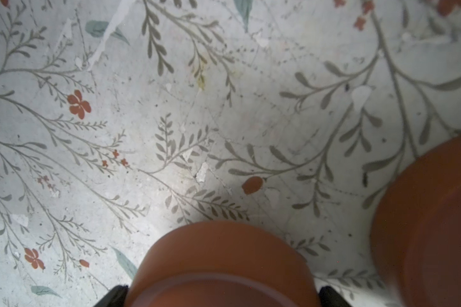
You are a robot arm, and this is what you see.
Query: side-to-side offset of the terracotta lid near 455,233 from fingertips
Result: Right 0.079 meters.
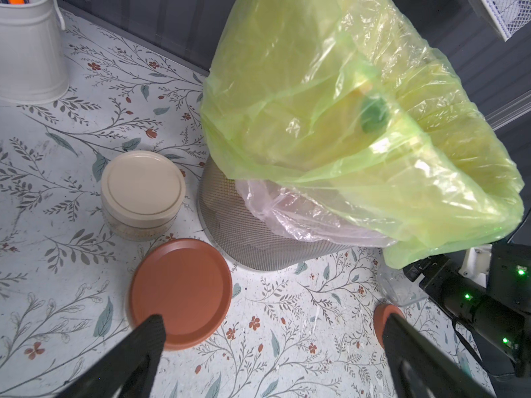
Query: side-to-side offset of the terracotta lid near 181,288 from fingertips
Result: Left 0.074 meters.
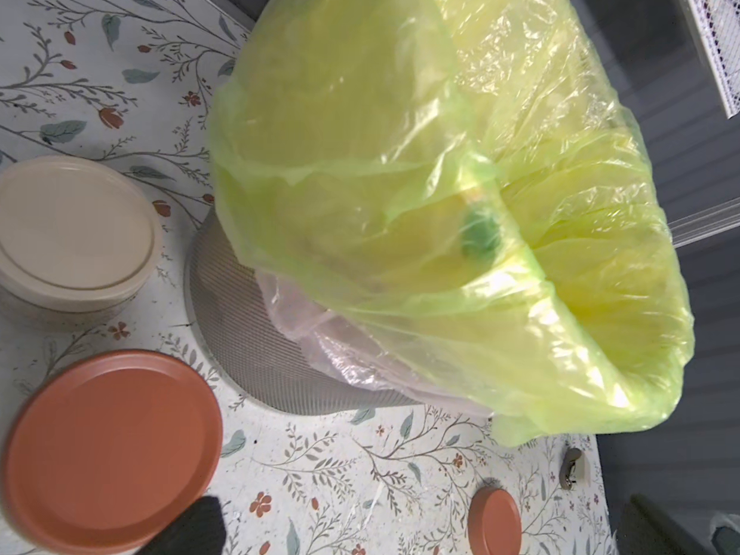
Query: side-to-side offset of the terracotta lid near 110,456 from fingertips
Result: Left 0.132 meters.
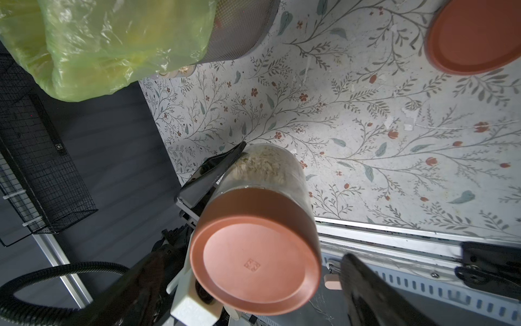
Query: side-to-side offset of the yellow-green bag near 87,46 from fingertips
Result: Left 0.114 meters.
